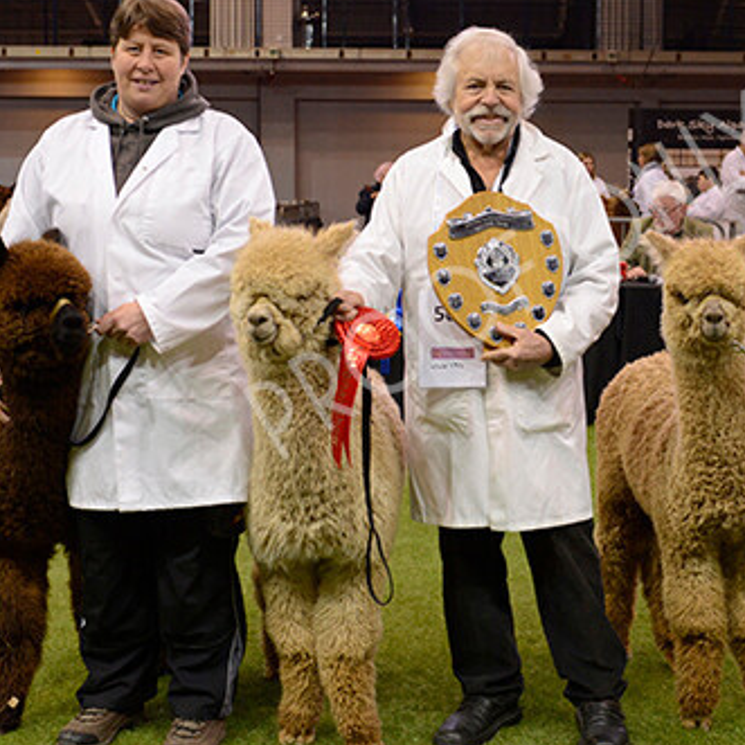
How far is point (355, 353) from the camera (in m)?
2.738
